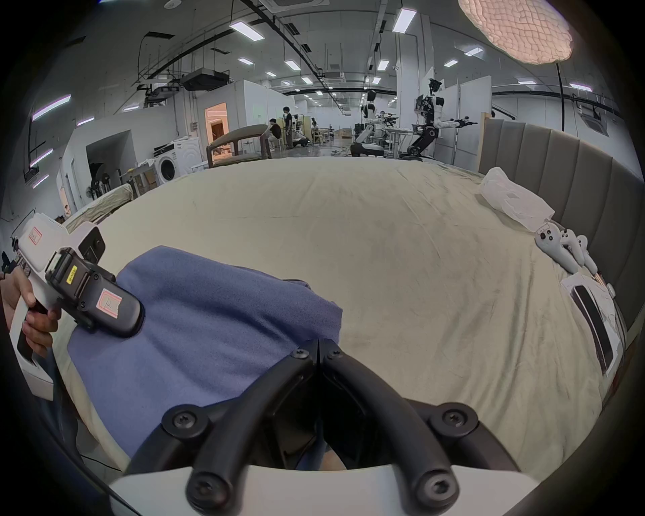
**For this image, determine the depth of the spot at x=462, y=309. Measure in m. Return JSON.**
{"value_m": 0.146}

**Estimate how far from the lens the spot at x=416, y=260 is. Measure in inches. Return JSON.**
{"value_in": 8.1}

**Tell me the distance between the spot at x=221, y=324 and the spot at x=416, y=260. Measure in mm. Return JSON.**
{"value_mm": 207}

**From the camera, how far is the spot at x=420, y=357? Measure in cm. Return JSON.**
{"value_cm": 11.7}

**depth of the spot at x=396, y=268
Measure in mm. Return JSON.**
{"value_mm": 197}

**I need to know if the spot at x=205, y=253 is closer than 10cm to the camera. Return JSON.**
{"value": false}

